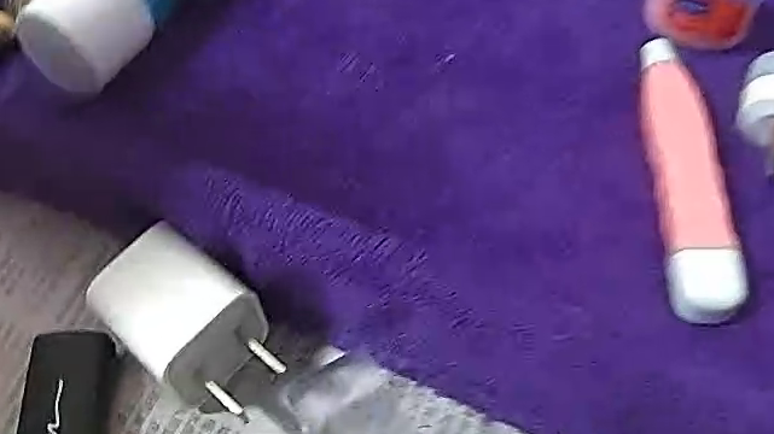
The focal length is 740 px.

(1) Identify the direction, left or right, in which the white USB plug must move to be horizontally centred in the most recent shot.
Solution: right
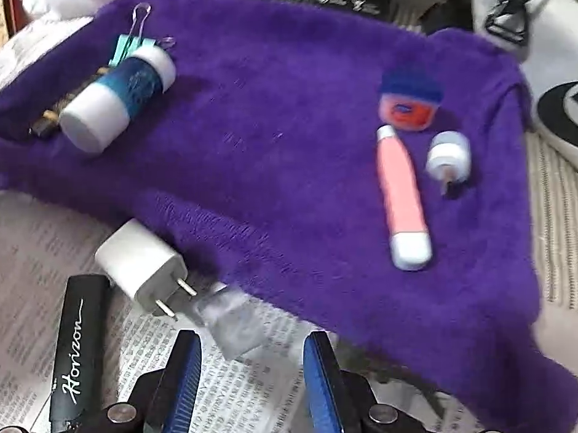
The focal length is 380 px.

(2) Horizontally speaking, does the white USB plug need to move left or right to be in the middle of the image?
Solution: right
